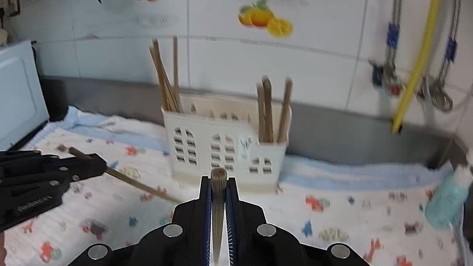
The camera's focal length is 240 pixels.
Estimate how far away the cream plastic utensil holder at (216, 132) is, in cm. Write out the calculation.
Real size ~ 18.6 cm
Edge pixels: (166, 133), (285, 149)
Size in the image = sqrt((285 - 166)**2 + (149 - 133)**2) = 120 px
Distance = focal length * real size / size in the image = 240 * 18.6 / 120 = 37.2 cm
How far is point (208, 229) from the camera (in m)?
0.082
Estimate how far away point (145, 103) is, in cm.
53.2
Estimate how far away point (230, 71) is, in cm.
46.8
